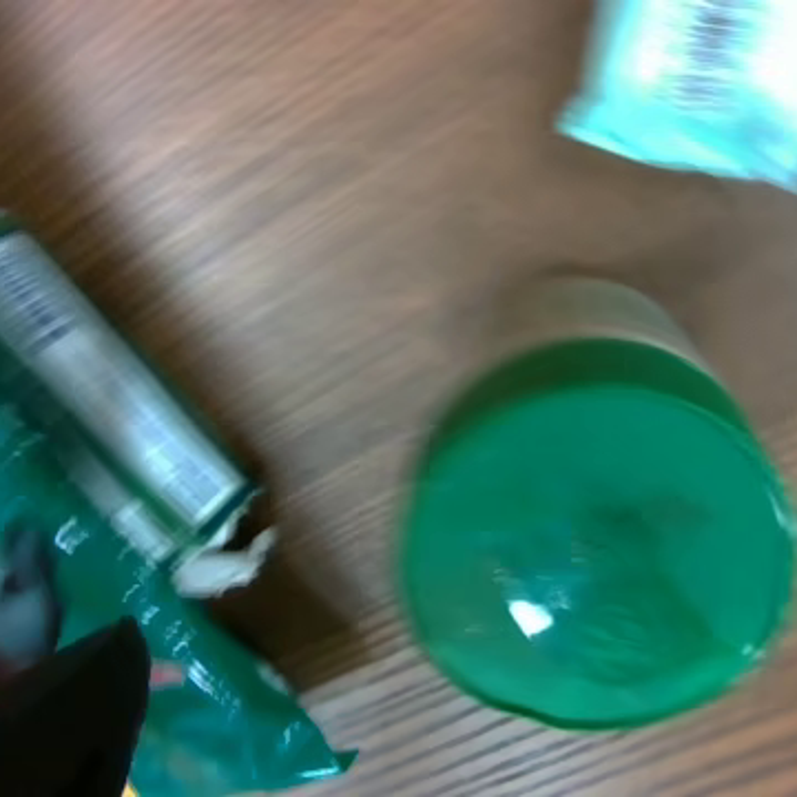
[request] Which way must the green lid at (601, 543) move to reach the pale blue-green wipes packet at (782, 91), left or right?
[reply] right
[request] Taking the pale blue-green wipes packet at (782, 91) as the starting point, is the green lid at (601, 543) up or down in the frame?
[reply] down
